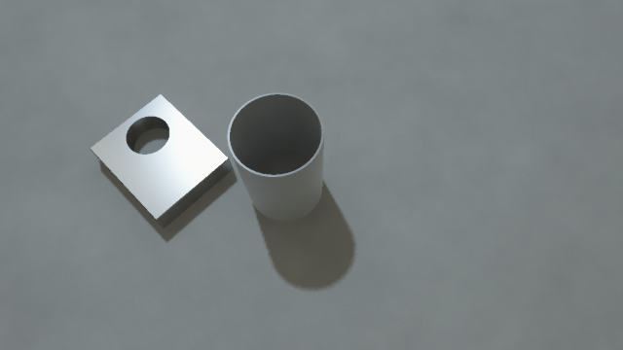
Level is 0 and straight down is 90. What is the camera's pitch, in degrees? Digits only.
65
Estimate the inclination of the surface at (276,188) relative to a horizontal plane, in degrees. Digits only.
89
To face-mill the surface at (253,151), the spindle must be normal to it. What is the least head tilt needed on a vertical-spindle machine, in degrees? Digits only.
88
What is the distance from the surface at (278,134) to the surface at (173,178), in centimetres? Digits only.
6.5
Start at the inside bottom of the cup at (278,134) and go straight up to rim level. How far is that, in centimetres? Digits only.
5.7
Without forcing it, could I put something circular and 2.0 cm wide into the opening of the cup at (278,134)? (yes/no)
yes
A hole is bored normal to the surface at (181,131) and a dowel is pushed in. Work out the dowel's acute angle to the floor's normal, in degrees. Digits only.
0
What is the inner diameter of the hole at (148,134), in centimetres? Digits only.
2.6
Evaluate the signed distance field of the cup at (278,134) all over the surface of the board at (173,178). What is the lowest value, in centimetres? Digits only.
1.2
